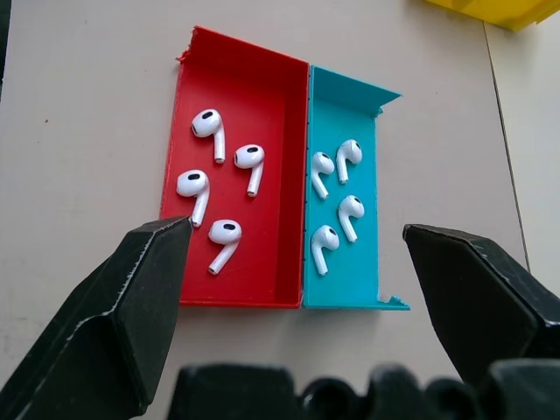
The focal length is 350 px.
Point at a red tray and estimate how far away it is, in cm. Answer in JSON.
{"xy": [236, 88], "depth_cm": 22.5}
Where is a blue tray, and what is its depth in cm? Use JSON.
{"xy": [367, 104], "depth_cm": 25.6}
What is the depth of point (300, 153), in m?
0.205
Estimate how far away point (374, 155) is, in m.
0.259
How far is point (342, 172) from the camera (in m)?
0.239
